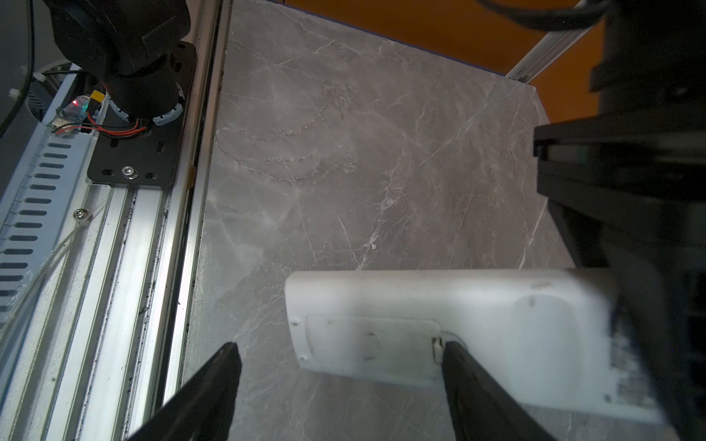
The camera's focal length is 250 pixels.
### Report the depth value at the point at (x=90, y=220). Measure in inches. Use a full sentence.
The estimated depth of the point at (x=90, y=220) from the camera is 9.1in.

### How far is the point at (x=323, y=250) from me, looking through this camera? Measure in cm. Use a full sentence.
In this image, the depth of the point at (x=323, y=250) is roughly 29.4cm.

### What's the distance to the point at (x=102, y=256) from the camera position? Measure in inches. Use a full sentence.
From the viewpoint of this photo, the point at (x=102, y=256) is 8.9in away.

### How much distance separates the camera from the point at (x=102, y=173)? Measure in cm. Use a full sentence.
The point at (x=102, y=173) appears at a camera distance of 24.3cm.

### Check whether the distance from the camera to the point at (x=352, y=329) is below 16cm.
Yes

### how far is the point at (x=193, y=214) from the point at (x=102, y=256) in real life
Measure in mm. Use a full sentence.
The 3D distance between the point at (x=102, y=256) and the point at (x=193, y=214) comes to 79mm.

